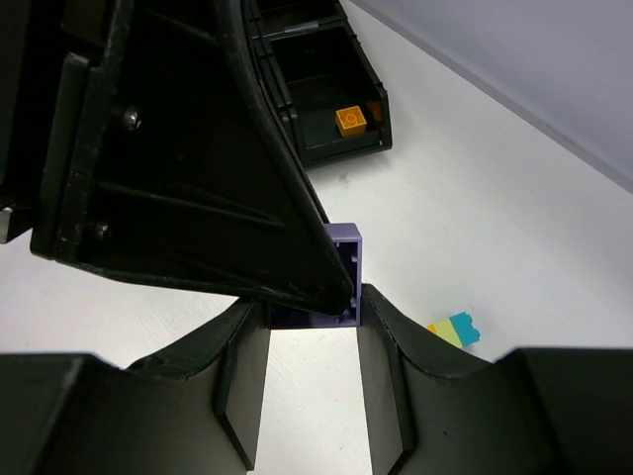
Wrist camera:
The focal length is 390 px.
Operator: which is deeper point (329, 119) or point (285, 270)
Robot: point (329, 119)
Operator: Depth estimate for point (349, 102), please. Use millimetres. A rough figure will do.
Robot: 552 millimeters
Operator: Measure the straight-line distance from point (349, 102) to point (491, 78). Use millimetres. A rough figure will do.
Robot: 218 millimeters
